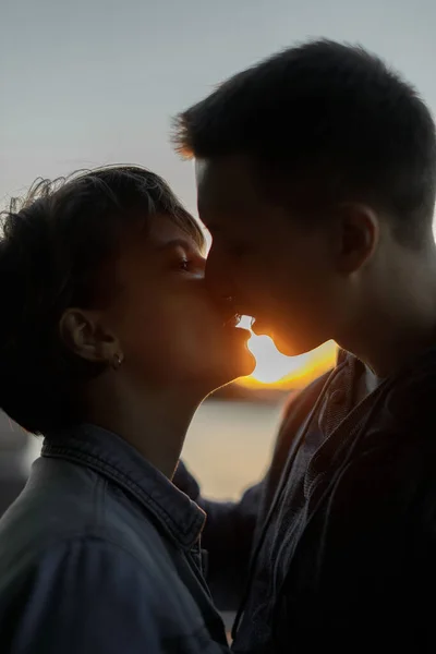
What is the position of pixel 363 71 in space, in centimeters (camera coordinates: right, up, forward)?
(13, 23, 67)

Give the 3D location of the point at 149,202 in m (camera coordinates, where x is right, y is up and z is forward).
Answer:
(-0.07, 0.14, 0.79)

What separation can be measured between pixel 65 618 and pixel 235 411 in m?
0.96

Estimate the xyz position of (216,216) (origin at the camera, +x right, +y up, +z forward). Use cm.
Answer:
(0, 11, 71)

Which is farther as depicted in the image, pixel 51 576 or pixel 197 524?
pixel 197 524

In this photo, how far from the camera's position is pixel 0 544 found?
0.61 meters

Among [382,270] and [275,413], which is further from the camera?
[275,413]

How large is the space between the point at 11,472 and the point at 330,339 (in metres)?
0.84

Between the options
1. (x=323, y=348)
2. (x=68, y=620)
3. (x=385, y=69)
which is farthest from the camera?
(x=323, y=348)

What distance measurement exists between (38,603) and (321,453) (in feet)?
0.97

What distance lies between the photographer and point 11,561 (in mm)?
579

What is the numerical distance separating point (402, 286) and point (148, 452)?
31 cm

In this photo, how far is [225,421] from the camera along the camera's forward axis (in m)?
1.62

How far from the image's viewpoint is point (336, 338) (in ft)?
2.44

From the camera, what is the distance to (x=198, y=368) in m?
0.77

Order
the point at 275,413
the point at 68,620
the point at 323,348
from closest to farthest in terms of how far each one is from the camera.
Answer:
the point at 68,620 < the point at 323,348 < the point at 275,413

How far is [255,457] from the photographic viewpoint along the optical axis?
161 centimetres

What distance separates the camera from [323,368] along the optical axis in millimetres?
971

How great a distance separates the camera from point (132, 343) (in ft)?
2.49

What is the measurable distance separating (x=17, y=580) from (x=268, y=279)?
1.14 ft

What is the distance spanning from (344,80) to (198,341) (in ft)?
0.97

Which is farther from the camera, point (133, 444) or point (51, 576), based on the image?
point (133, 444)

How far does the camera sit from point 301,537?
64cm
